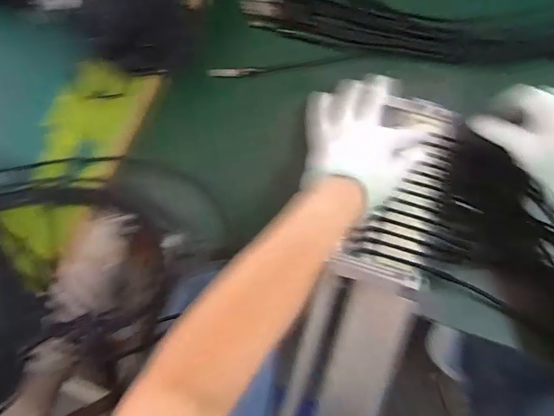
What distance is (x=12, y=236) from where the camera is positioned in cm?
40.8

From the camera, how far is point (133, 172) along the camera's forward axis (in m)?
0.448

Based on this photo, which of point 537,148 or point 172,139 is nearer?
point 537,148

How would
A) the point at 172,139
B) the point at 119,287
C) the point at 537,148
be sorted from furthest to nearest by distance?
the point at 172,139
the point at 119,287
the point at 537,148

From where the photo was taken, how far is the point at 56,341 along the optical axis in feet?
1.277

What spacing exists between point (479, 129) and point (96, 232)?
1.336 ft

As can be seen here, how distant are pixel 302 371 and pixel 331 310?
6.9 cm

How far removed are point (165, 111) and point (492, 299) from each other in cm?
39.1

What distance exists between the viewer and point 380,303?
1.357 feet

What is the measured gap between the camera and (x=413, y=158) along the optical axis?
429 millimetres

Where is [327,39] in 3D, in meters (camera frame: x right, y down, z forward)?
(0.061, -0.203, 0.481)

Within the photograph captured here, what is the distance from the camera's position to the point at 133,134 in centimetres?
44.9

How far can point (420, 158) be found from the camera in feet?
1.412

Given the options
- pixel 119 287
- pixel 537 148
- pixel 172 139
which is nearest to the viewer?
pixel 537 148

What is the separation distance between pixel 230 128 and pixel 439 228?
26.2cm

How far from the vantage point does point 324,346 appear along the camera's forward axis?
16.70 inches

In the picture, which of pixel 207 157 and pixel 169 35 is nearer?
pixel 169 35

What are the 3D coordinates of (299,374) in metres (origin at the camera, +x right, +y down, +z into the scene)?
(0.022, 0.166, 0.428)

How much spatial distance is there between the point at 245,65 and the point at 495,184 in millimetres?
308

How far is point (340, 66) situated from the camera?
48.7 centimetres

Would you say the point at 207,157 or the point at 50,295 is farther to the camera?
the point at 207,157

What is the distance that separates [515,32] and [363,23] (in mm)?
223

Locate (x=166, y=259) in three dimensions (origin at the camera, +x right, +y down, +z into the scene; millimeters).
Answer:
(-113, 51, 429)
